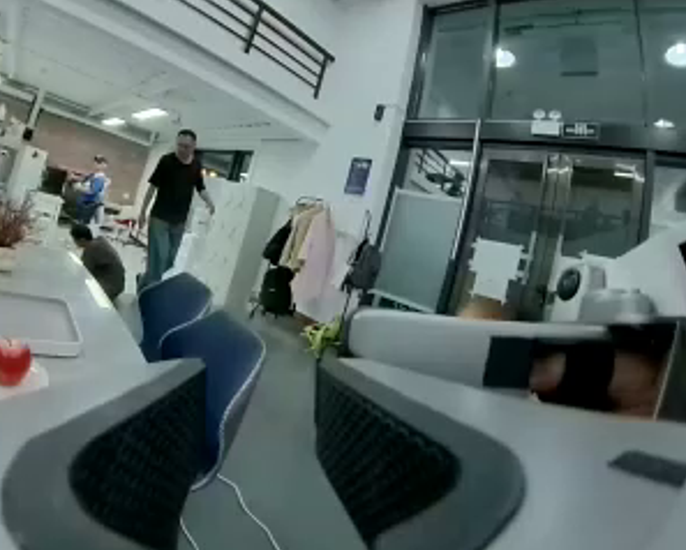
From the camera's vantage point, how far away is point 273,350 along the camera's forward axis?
129.28 inches

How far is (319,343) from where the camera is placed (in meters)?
3.372

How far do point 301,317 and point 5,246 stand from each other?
3.453m

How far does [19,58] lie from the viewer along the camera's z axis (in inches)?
107.34

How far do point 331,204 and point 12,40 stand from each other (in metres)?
4.331

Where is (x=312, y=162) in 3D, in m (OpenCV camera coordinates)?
(-0.356, -1.429, 4.321)

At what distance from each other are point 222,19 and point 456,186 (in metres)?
3.089

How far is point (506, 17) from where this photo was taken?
3.267 meters

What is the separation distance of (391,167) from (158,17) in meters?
2.891

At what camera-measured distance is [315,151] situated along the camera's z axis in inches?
169.70

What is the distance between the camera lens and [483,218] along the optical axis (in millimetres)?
3450

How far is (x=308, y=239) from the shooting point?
360.4 cm

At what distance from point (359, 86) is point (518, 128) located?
6.434ft

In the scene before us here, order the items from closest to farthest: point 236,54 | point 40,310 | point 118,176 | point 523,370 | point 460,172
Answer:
point 523,370 < point 40,310 < point 236,54 < point 460,172 < point 118,176

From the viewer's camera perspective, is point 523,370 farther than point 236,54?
No

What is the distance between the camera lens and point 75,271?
1044 millimetres

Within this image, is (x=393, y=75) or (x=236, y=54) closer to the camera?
(x=236, y=54)

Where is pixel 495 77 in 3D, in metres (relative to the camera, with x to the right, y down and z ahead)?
(1.754, -2.032, 3.386)

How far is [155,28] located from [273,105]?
1578mm

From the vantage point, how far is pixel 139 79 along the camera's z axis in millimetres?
3403

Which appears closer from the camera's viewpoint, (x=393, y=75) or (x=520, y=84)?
(x=520, y=84)

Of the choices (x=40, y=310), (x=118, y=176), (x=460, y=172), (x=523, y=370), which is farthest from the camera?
(x=118, y=176)

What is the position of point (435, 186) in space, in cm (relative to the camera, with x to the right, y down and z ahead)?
(103.8, -94.4, 380.8)
